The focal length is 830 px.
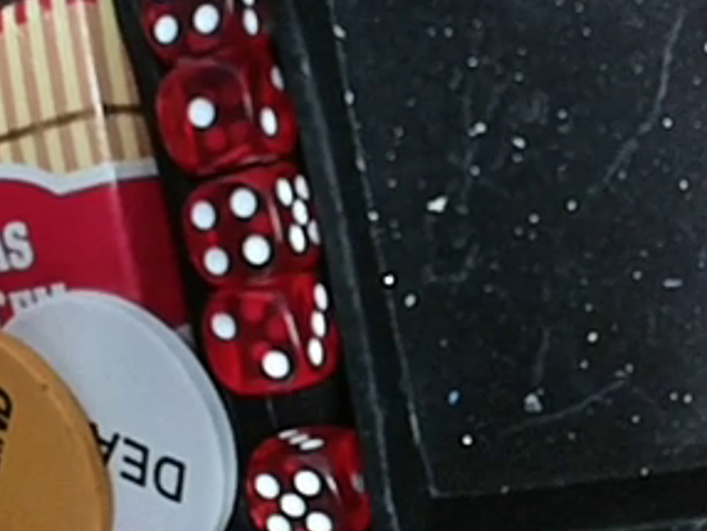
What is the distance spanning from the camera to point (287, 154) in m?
0.12

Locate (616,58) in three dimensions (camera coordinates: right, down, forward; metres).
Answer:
(0.037, -0.029, 0.111)

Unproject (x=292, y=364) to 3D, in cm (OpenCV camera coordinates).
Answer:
(-0.9, 1.4, 11.9)

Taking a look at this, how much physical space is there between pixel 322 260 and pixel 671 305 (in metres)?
0.05

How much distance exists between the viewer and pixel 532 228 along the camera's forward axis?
0.12 m

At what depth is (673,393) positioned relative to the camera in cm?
11.6

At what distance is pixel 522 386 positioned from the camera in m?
0.12

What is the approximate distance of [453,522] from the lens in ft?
0.40

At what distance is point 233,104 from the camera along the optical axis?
0.378ft

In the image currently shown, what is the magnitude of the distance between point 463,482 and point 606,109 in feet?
0.20

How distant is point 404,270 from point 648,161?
0.04m

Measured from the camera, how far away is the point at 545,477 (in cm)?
12.4

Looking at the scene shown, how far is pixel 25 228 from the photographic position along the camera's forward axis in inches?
4.87

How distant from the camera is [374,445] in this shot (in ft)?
0.39

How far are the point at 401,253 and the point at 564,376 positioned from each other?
0.03 m

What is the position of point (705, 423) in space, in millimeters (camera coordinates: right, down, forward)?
(52, 24, 115)

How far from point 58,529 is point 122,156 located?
60mm

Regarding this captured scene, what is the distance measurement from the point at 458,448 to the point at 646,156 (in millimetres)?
53
